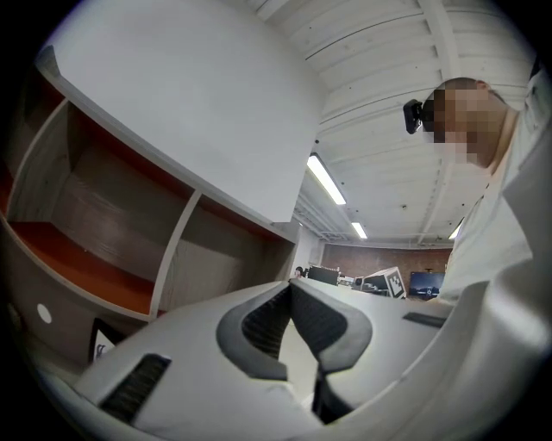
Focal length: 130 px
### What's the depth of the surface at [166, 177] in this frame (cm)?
16.3 cm

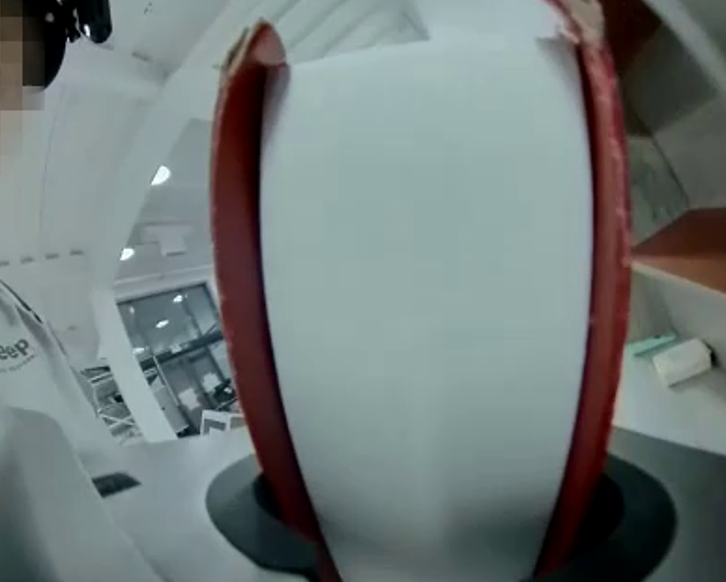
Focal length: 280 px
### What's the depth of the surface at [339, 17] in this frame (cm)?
130.0 cm

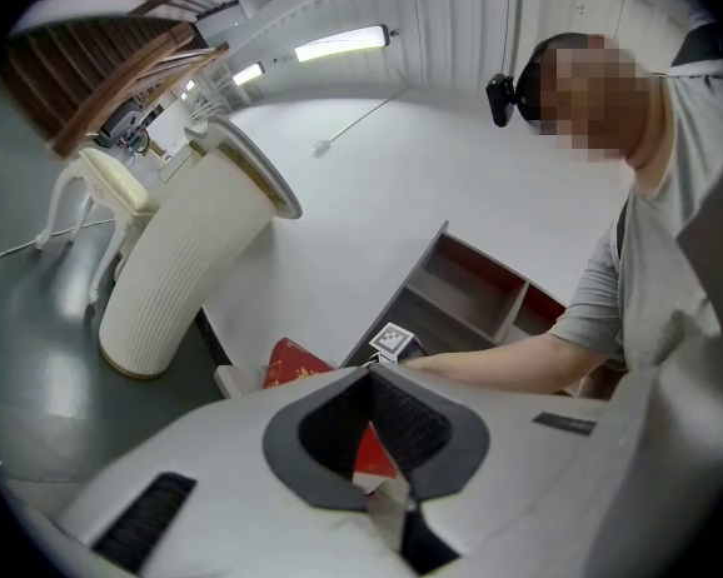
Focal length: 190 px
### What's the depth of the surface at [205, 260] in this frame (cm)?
40.1 cm

